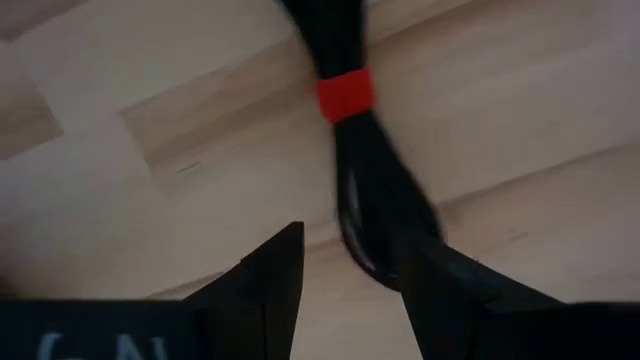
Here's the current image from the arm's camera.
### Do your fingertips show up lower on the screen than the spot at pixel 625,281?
No.

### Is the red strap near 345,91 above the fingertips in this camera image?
Yes.

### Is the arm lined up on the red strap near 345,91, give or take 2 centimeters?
No.

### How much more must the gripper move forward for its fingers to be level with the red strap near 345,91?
Something like 3.1 centimeters.

